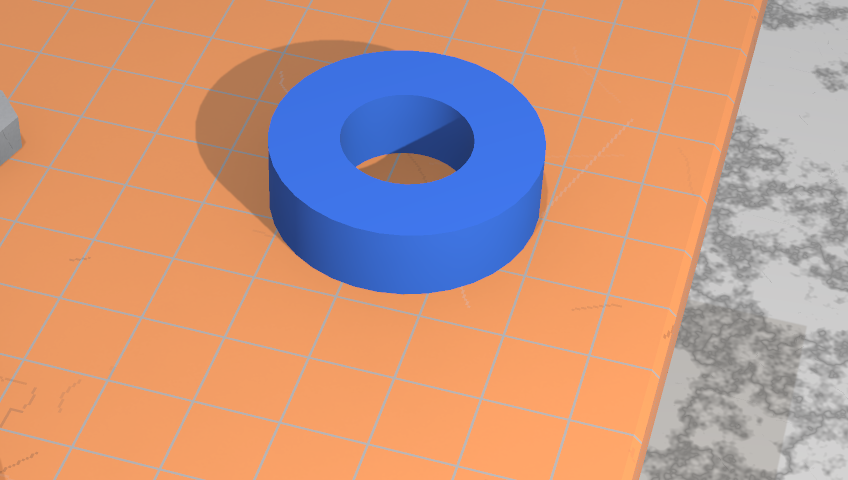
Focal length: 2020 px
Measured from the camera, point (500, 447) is 43.7 cm away.
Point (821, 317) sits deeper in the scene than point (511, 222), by 114.8 cm.
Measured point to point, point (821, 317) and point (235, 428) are 123.1 cm apart.
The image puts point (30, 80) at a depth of 51.9 cm.
